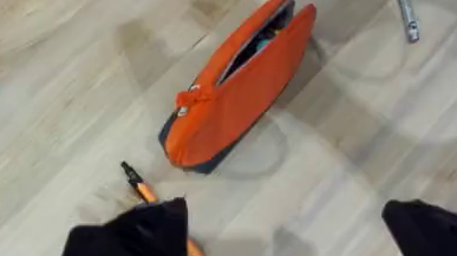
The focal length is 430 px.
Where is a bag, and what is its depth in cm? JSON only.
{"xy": [240, 79], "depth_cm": 43.1}
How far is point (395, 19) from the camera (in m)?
0.551
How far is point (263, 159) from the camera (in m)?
0.507
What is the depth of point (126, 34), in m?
0.535
